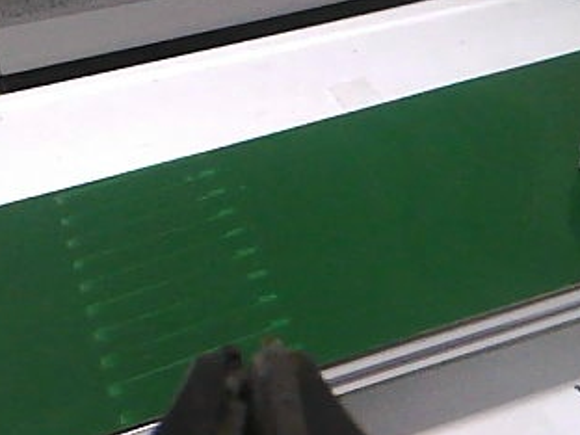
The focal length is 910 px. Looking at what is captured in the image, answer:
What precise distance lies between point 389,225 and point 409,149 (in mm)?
55

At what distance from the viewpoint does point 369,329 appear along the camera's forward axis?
0.38 m

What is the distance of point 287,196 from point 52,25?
26.1 cm

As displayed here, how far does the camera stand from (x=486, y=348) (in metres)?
0.39

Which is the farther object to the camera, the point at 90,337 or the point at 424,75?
the point at 424,75

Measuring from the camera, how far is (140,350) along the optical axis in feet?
1.23

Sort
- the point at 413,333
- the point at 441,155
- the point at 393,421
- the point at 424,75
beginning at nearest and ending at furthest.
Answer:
1. the point at 413,333
2. the point at 393,421
3. the point at 441,155
4. the point at 424,75

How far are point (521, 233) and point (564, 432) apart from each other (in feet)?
0.30

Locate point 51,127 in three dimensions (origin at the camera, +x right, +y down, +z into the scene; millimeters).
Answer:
(-157, -59, 592)

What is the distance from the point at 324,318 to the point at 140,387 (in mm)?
81

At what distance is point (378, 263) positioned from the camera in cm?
40.4

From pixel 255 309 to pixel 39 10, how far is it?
0.991ft

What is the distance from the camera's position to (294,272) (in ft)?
1.32

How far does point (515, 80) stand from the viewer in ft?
1.62

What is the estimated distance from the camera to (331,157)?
0.46 m

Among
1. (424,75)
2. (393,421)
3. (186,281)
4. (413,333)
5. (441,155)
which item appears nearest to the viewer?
(413,333)

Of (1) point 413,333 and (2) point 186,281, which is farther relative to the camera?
(2) point 186,281

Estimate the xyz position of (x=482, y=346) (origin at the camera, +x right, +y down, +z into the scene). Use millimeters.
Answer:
(81, 54, 390)

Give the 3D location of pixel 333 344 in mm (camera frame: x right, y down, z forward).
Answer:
(18, 52, 372)

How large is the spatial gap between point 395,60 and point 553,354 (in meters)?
0.26

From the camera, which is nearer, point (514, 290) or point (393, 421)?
point (514, 290)

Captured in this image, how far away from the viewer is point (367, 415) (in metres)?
0.43

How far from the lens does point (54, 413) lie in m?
0.35
